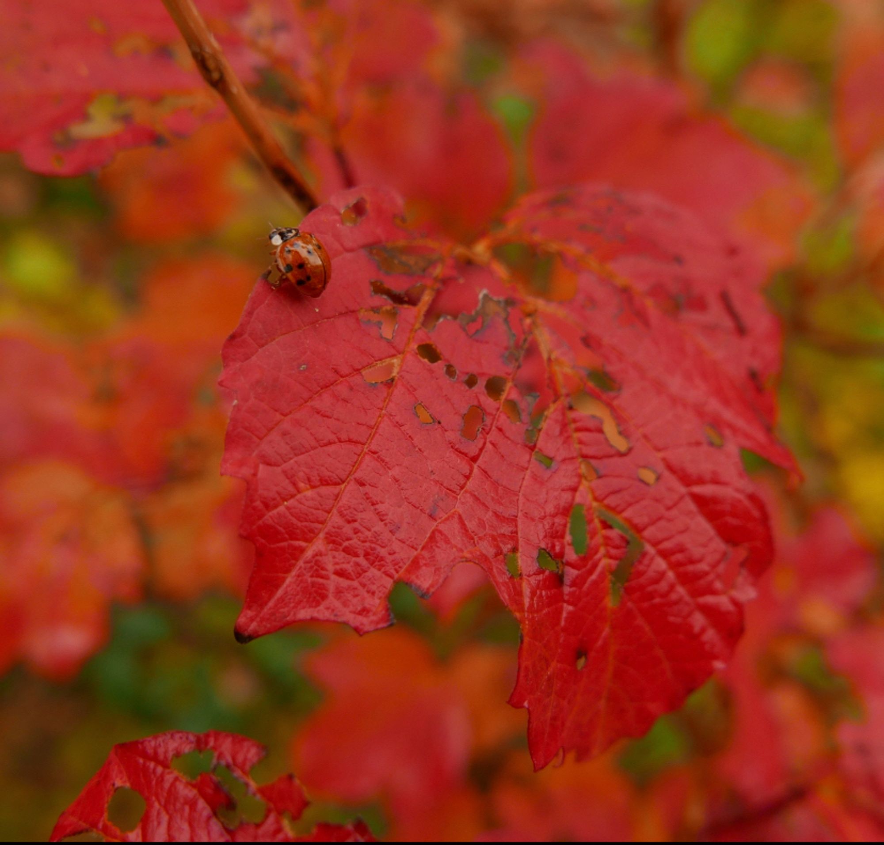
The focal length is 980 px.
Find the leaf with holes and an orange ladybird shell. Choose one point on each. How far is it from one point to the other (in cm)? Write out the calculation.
Leaf with holes: pixel (519, 442), depth: about 9.0 cm
Orange ladybird shell: pixel (301, 260), depth: about 8.5 cm
Difference in the image plane: about 2.5 cm
Depth difference = 9.0 - 8.5 = 0.5 cm
Total distance = sqrt(difference in the image plane^2 + depth difference^2) = sqrt(2.5^2 + 0.5^2) = 2.5 cm
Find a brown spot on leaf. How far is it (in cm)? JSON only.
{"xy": [402, 259], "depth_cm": 9.5}
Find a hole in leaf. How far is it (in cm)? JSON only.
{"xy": [627, 554], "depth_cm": 9.1}
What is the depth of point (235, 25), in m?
0.115
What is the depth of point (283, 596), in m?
0.081
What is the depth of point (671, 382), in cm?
9.9
